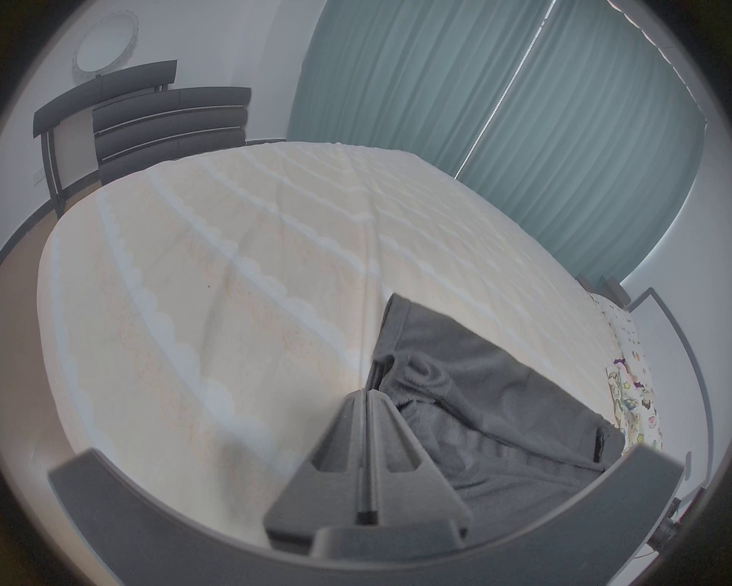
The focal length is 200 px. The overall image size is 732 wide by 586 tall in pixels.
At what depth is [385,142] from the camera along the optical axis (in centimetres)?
135.1

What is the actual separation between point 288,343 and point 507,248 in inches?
22.18

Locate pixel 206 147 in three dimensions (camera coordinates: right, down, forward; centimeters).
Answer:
(-122.1, -112.0, 104.6)

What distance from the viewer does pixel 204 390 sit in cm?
8.2

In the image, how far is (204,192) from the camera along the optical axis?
0.594 ft

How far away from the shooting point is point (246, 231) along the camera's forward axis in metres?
0.167

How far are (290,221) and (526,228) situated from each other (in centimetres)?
168.7

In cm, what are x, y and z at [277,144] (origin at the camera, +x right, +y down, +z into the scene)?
(-19.0, -32.1, 34.5)

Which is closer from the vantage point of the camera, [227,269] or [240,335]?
[240,335]

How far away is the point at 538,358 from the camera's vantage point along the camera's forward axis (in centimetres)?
20.7

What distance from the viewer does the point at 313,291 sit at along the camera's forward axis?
0.153 metres

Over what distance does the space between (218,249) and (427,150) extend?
5.279ft

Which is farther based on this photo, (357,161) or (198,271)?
(357,161)

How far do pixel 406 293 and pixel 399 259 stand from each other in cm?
5.0

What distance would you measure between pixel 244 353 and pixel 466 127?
1.677 metres

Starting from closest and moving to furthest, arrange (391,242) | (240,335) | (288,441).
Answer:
1. (288,441)
2. (240,335)
3. (391,242)

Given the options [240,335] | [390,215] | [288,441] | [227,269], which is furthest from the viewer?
[390,215]

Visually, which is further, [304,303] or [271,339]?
[304,303]

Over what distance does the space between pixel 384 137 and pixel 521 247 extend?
54.54 inches

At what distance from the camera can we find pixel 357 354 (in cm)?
13.2

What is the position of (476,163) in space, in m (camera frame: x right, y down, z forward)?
(0.786, -0.913, 1.125)

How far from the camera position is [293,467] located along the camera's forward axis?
0.251 ft

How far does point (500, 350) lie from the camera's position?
0.161 metres
